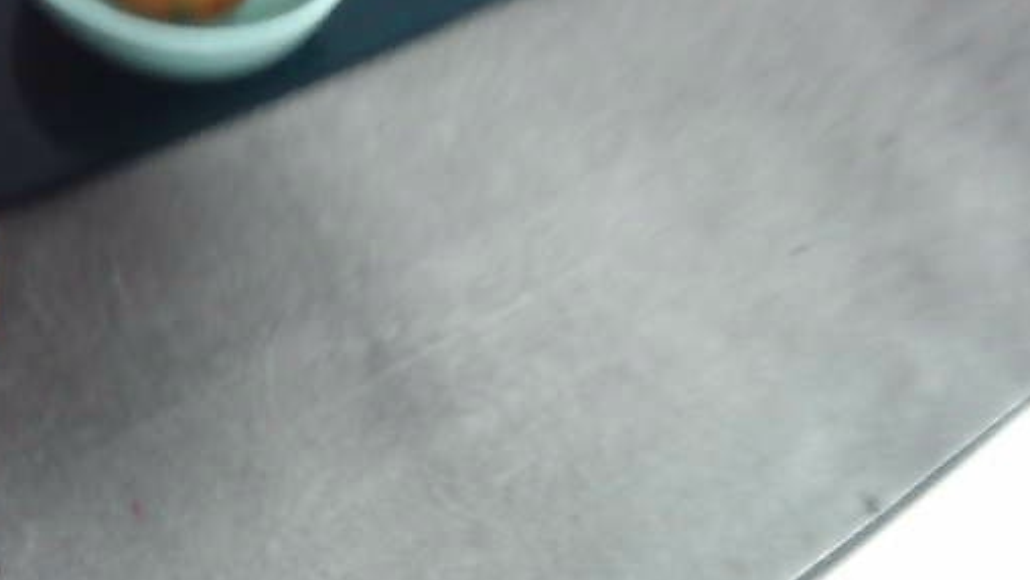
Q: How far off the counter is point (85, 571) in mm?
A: approximately 0mm
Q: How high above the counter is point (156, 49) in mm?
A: approximately 47mm
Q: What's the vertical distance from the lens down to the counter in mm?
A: approximately 310mm
